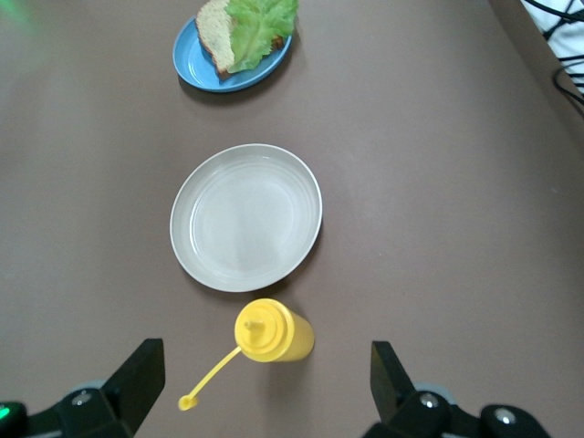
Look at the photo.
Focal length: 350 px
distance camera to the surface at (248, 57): 53.4 centimeters
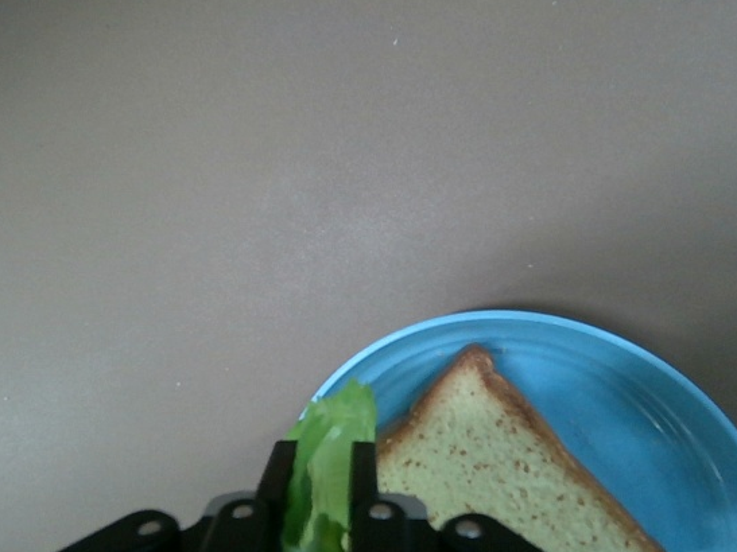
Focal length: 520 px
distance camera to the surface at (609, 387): 20.7 centimeters
